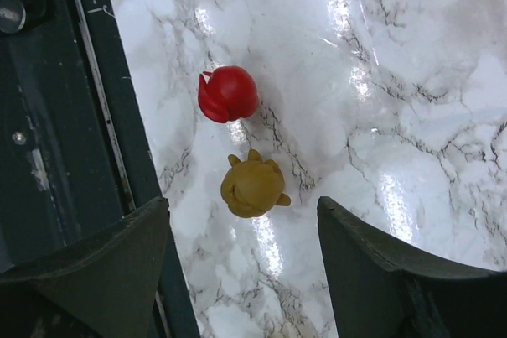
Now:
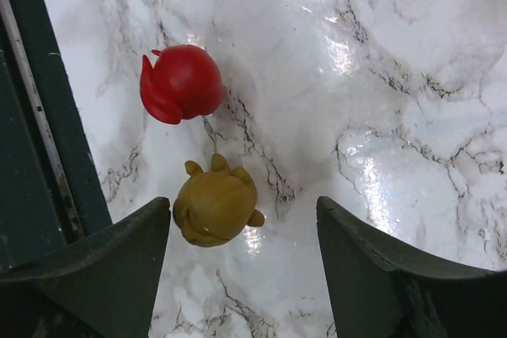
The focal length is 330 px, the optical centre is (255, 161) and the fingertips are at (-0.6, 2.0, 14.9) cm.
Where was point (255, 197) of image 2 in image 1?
[283, 184]
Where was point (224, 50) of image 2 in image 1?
[257, 71]
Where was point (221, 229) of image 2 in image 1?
[258, 202]
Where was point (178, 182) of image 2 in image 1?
[220, 174]
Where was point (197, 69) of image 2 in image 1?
[240, 82]
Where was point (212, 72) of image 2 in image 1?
[251, 85]
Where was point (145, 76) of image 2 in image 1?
[201, 88]
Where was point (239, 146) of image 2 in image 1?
[269, 145]
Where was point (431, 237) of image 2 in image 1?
[430, 217]
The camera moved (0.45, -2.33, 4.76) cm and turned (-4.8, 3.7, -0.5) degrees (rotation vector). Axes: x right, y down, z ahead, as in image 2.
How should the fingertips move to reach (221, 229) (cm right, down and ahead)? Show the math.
Same point in image 1: (258, 202)
Lens distortion: small
Without the rotation = (258, 202) rotated by (4.8, -3.7, 0.5) degrees = (236, 174)
Shift in y = 174 − 229 = -55 px
Pixels from centre = 174 − 161 = 13 px
Depth = (focal length × move down − pixels from centre × move ahead) / shift = (330 × (-2.33) − 13 × 4.76) / (-55) = (-768.9 − 61.88) / (-55) = -830.78 / (-55) = 15.1 cm
Right of the camera = (x − centre x) × depth / focal length = (221 − 255) × 15.1 / 330 = -1.6 cm
Down from the camera = (y − centre y) × depth / focal length = (229 − 161) × 15.1 / 330 = 3.1 cm
Offset = (right, down, depth) − fingertips = (-1.6, 3.1, 15.1) − (-0.6, 2.0, 14.9) = (-1.0, 1.1, 0.2) cm
Between the fingers? yes
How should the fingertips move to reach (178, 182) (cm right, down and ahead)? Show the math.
Same point in image 1: (220, 174)
Lens distortion: small
Without the rotation = (220, 174) rotated by (4.8, -3.7, 0.5) degrees = (198, 146)
Shift in y = 146 − 182 = -36 px
Pixels from centre = 146 − 161 = -15 px
Depth = (focal length × move down − pixels from centre × move ahead) / shift = (330 × (-2.33) − (-15) × 4.76) / (-36) = (-768.9 − (-71.4)) / (-36) = -697.5 / (-36) = 19.4 cm
Right of the camera = (x − centre x) × depth / focal length = (178 − 255) × 19.4 / 330 = -4.5 cm
Down from the camera = (y − centre y) × depth / focal length = (182 − 161) × 19.4 / 330 = 1.2 cm
Offset = (right, down, depth) − fingertips = (-4.5, 1.2, 19.4) − (-0.6, 2.0, 14.9) = (-3.9, -0.8, 4.5) cm
Between the fingers? no
